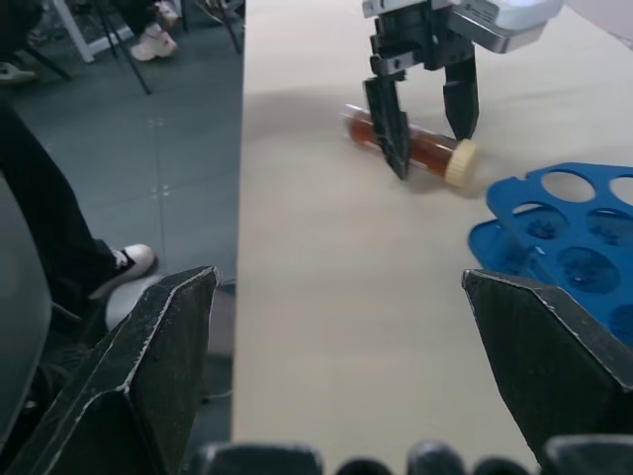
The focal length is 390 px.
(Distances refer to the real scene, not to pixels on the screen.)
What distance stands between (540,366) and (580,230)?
17.1 cm

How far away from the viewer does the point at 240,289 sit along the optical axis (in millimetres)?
244

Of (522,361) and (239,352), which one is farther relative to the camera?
(239,352)

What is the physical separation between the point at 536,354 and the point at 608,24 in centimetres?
52.4

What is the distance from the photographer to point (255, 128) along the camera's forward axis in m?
0.35

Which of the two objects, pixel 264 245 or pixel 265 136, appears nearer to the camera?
pixel 264 245

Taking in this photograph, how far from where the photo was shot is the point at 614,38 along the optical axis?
40.8cm

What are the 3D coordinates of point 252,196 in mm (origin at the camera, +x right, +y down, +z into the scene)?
(-46, -30, 296)

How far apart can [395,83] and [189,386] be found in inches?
9.25

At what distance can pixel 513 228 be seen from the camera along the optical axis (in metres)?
0.21

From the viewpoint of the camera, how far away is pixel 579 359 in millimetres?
62

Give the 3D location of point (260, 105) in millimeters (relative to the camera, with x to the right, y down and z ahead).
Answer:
(-51, -126, 376)

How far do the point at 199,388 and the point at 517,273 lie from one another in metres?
0.20

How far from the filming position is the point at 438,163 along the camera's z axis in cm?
27.2

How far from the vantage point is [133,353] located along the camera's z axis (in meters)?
0.06

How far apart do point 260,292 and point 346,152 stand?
14.2cm

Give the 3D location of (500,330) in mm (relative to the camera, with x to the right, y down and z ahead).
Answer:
(40, 20, 84)

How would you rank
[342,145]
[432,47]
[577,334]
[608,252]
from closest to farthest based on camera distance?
[577,334] → [608,252] → [432,47] → [342,145]

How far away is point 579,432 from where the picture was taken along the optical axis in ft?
0.21

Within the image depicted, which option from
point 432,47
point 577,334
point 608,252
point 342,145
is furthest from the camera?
point 342,145

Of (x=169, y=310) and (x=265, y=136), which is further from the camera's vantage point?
(x=265, y=136)

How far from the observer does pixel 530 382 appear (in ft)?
0.24

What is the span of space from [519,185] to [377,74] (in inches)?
4.43
